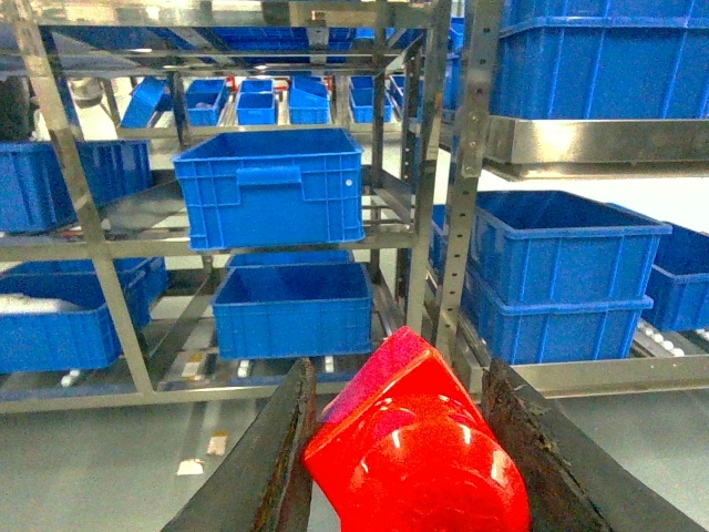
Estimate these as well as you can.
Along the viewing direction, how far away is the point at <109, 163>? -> 121.0 centimetres.
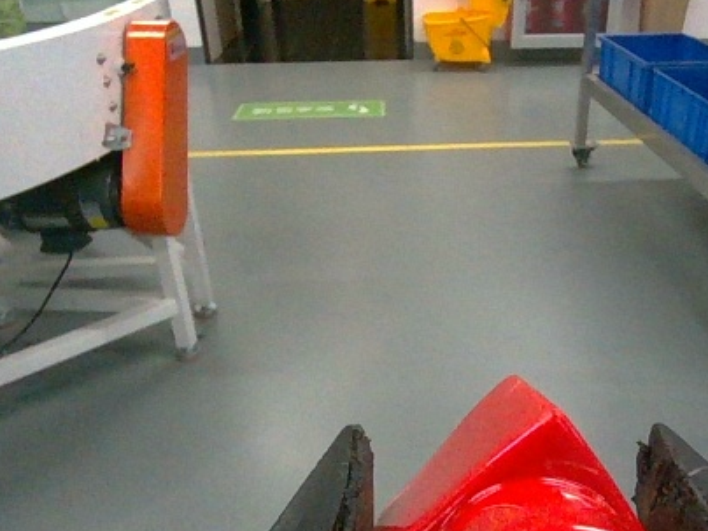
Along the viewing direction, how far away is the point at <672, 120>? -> 206.6 centimetres.
